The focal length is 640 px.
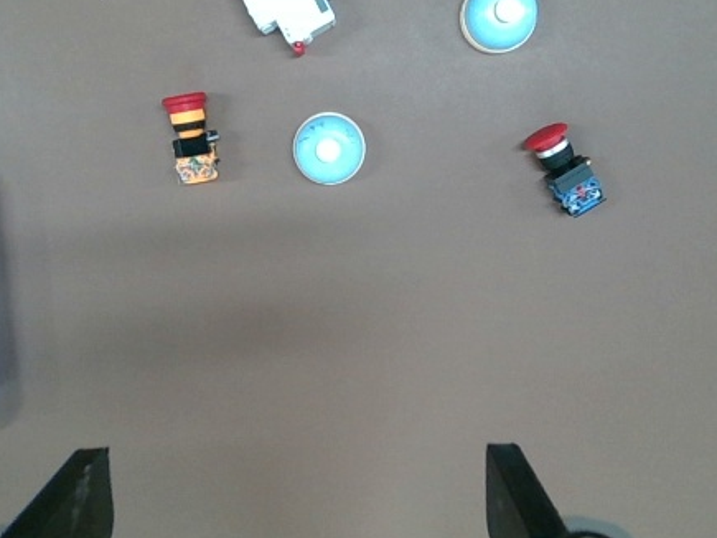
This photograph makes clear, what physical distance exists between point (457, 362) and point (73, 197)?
1.277ft

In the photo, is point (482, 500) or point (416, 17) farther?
point (482, 500)

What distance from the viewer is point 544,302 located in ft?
1.97

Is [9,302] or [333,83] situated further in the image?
[9,302]

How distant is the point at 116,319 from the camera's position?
1.973ft

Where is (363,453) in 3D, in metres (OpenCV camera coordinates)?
(0.004, 0.178, 0.634)

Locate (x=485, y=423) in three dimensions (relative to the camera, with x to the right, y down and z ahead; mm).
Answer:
(122, 147, 627)

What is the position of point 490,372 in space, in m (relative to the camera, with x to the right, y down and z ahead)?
(0.124, 0.097, 0.616)

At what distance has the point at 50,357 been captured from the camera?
609 mm

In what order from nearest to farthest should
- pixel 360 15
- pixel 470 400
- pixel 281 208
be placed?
1. pixel 360 15
2. pixel 281 208
3. pixel 470 400

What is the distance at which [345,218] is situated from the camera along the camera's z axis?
58.3 cm

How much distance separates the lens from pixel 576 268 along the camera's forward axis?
59.4 centimetres

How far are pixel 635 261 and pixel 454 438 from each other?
238 millimetres

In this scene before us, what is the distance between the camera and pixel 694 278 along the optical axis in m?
0.60

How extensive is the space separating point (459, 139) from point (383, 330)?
0.623 ft

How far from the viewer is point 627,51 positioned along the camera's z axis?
55.0 cm

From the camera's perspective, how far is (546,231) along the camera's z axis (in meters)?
0.59

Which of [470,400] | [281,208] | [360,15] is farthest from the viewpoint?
[470,400]

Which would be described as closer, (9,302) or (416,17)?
(416,17)

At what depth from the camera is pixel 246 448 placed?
0.63 metres

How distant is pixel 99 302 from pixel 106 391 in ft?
0.29

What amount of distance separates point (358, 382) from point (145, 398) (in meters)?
0.21

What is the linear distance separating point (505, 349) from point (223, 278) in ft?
0.89
